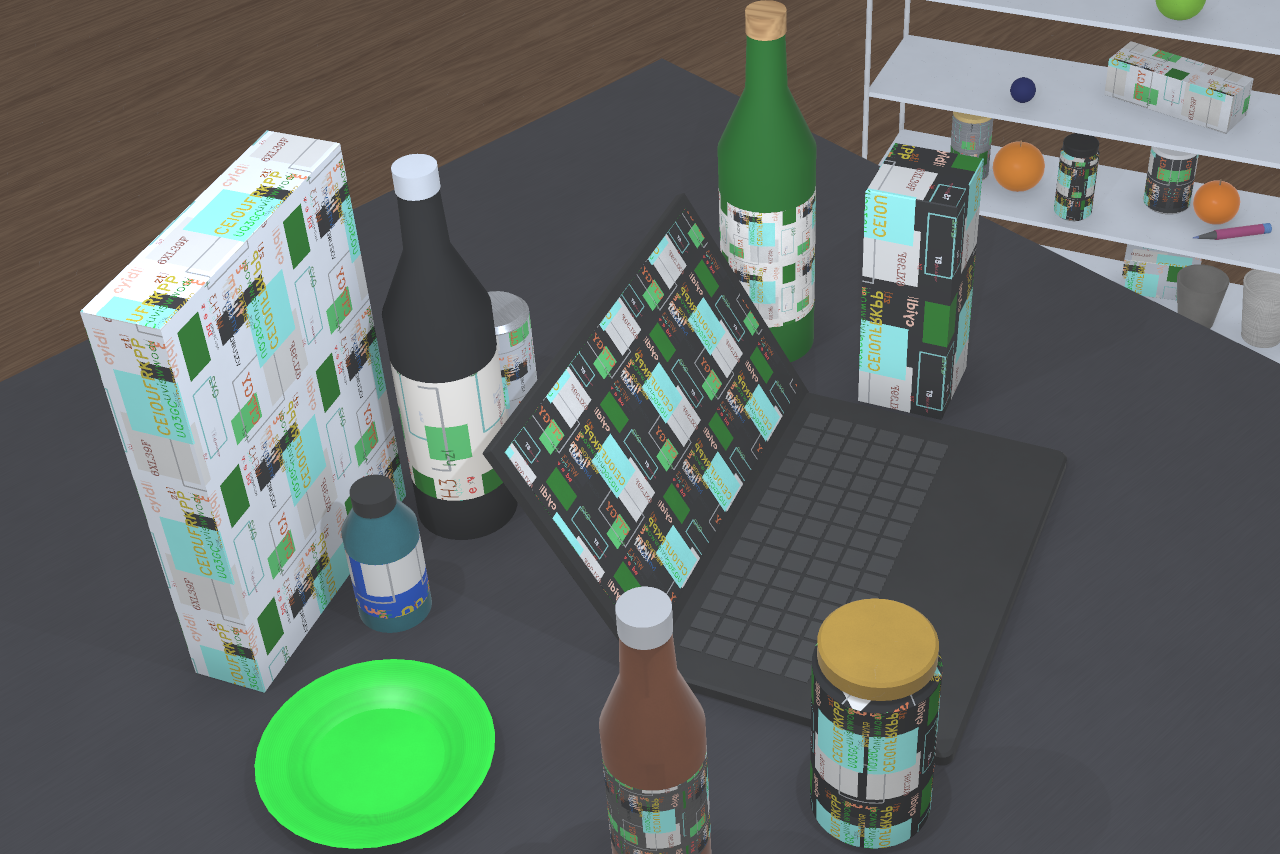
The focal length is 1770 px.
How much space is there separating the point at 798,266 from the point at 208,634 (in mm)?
536

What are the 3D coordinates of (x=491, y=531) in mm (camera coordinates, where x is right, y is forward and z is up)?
(-111, 1319, -78)

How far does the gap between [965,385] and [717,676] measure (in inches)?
14.75

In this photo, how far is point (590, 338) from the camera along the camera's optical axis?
1.217 m

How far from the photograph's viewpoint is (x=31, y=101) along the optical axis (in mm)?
3741

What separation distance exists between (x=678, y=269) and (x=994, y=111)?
1611 millimetres

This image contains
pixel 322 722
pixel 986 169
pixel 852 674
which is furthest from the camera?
pixel 986 169

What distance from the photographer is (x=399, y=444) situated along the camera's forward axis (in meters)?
1.404

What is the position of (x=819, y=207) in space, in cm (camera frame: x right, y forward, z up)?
(16.5, 162.8, 20.2)

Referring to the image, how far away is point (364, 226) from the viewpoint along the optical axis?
164.5 cm

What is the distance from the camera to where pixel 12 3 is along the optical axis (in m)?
4.099

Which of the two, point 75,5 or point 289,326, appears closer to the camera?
point 289,326

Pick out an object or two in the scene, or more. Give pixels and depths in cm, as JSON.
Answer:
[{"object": "bottle", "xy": [770, 187], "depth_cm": 134.3}, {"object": "box", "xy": [918, 278], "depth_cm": 131.5}]

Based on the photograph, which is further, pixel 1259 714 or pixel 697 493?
pixel 697 493

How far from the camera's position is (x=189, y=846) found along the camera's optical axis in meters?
1.116

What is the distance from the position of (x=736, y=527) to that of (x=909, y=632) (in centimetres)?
29.2

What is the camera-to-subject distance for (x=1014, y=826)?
109.5 centimetres

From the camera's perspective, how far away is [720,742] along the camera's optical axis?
115.7 centimetres
